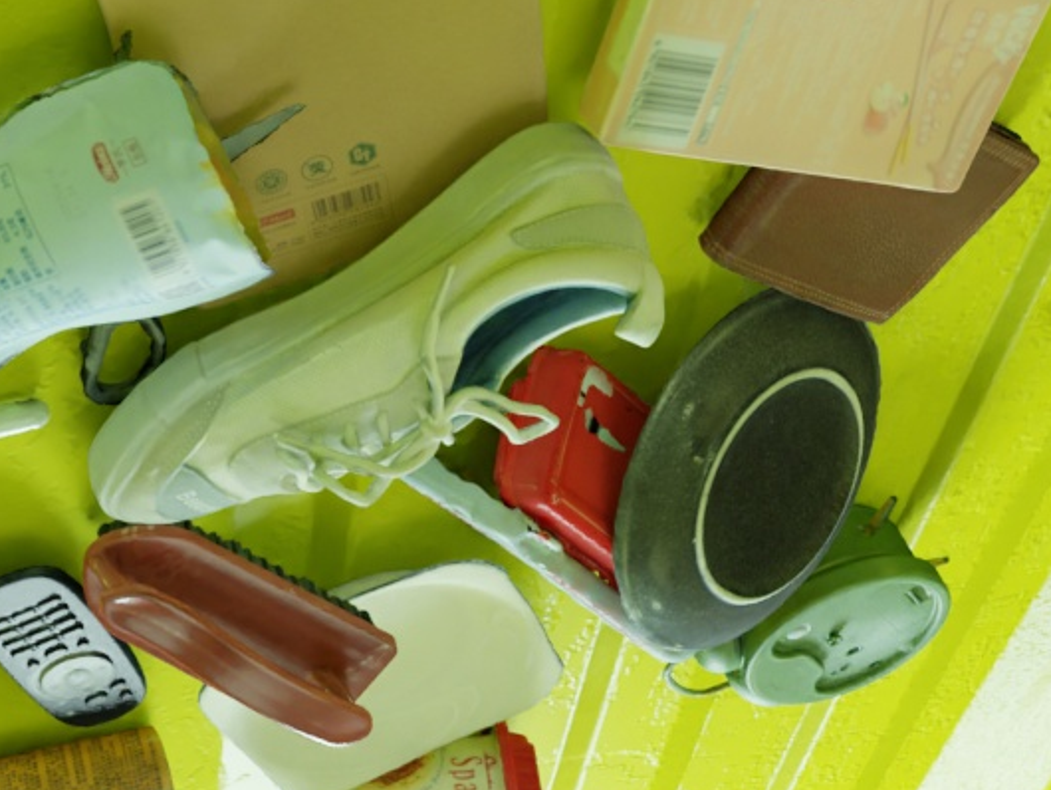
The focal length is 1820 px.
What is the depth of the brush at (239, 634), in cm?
78.6
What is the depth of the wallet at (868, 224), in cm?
74.8
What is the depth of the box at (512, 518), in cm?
84.2
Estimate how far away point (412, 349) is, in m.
0.644
